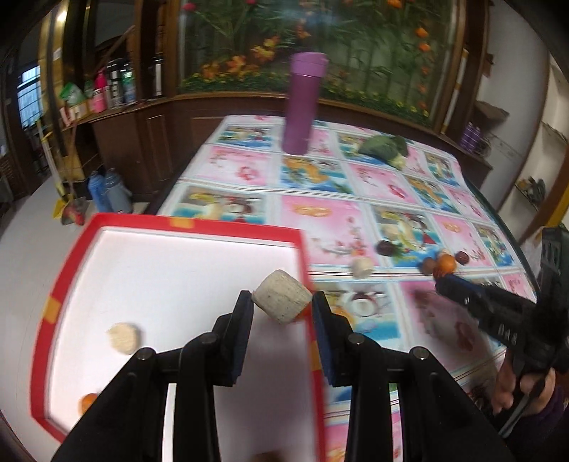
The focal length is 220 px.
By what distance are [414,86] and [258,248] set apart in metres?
1.57

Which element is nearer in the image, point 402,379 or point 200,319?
point 402,379

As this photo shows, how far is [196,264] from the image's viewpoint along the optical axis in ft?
0.71

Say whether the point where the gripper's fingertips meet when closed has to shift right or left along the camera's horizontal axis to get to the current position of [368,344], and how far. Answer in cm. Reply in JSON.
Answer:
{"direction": "right", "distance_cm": 3.3}

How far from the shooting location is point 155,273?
197 mm

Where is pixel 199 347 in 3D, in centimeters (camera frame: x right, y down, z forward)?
(-3.1, 3.9, 7.0)

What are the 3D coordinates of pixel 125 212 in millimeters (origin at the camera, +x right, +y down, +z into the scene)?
(-1107, -198, 1253)

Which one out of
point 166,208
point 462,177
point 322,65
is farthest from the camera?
point 462,177

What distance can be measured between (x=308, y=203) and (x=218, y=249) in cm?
15.5

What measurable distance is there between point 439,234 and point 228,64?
1320 millimetres

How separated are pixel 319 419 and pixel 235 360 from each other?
0.355ft

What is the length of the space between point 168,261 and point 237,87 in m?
1.24

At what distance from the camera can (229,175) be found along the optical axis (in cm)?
35.1

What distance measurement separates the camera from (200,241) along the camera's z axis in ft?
0.77

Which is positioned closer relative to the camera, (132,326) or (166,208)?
(132,326)

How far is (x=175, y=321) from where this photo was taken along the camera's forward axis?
0.554 ft

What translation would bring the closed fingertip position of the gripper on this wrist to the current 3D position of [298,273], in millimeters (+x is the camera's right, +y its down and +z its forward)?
(17, 0, 96)

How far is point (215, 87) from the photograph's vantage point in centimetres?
102.5

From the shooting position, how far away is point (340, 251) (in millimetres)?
263

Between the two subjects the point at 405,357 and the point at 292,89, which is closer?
the point at 405,357

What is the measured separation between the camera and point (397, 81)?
3.273ft

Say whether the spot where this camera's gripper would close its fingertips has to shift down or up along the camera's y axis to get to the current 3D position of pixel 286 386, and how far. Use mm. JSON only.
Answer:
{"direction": "down", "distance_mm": 82}

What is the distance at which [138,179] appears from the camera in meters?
1.25

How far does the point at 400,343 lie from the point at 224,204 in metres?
0.28

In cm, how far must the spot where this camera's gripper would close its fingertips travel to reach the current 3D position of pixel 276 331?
6.8

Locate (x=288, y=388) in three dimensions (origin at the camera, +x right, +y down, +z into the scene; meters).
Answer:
(0.005, 0.118, 0.147)

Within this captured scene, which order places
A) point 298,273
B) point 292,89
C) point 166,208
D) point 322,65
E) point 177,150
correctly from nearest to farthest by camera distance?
point 298,273 < point 166,208 < point 322,65 < point 292,89 < point 177,150
